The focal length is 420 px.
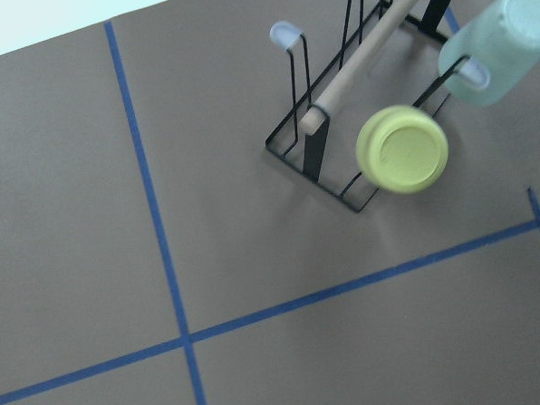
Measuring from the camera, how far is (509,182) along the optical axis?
467 millimetres

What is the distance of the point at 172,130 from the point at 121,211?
110 millimetres

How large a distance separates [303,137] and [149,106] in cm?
18.8

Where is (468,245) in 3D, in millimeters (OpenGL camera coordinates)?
(215, -47, -455)

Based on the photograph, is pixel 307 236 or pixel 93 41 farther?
pixel 93 41

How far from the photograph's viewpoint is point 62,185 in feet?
1.612

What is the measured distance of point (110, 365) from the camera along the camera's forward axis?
446 mm

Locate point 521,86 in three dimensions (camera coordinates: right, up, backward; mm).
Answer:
(293, 135, -490)

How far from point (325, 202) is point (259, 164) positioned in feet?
0.286

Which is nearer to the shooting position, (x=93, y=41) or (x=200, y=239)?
(x=200, y=239)

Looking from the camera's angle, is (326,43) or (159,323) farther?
(326,43)

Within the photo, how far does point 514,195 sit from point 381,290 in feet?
0.597

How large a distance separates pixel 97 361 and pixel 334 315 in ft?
0.846

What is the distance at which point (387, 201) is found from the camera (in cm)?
46.9

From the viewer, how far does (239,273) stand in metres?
0.460

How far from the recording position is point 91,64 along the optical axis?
524 mm

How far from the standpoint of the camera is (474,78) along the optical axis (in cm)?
33.1

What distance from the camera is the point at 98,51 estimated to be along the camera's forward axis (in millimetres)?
527

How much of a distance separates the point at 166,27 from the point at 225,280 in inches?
12.64

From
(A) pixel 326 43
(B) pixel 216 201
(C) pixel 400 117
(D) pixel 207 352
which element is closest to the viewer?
(C) pixel 400 117

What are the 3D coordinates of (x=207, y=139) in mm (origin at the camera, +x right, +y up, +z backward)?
(-72, 73, -494)

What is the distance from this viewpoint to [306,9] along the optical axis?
0.524m

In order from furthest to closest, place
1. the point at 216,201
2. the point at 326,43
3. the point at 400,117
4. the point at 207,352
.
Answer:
the point at 326,43, the point at 216,201, the point at 207,352, the point at 400,117
